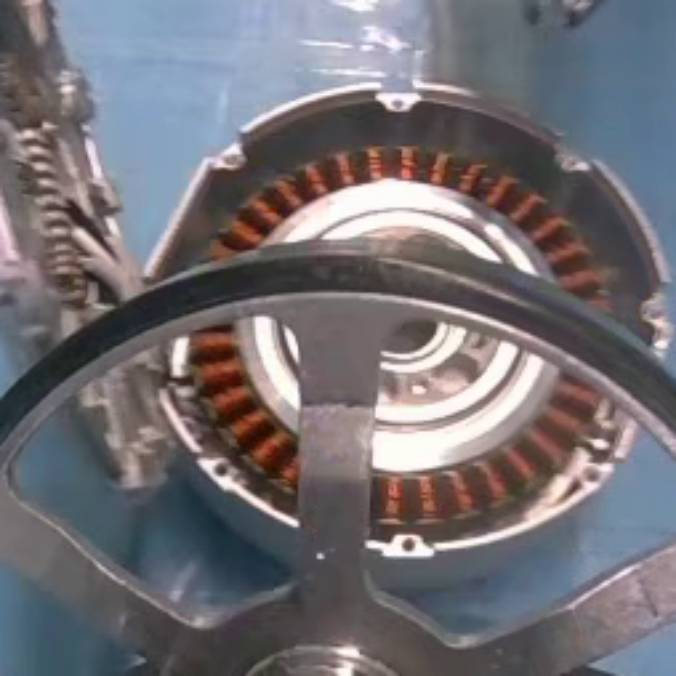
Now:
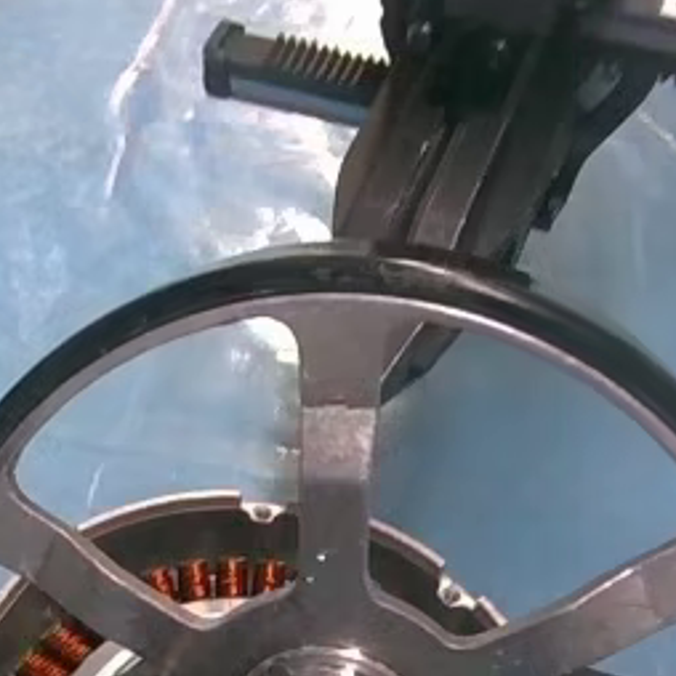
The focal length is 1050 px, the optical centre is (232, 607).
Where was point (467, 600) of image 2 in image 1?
[588, 165]
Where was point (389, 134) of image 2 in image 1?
out of view
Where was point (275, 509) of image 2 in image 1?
[408, 98]
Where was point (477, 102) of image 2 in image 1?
out of view
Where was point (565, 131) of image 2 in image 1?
out of view
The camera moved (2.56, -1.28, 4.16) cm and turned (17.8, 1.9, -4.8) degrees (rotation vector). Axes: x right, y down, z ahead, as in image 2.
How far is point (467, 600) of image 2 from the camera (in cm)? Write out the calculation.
Match in image 1: (588, 165)
Lens distortion: too large to triangulate
Depth: about 16.7 cm
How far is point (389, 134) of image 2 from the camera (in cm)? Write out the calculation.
Match in image 1: out of view, so can't triangulate
Depth: about 17.3 cm
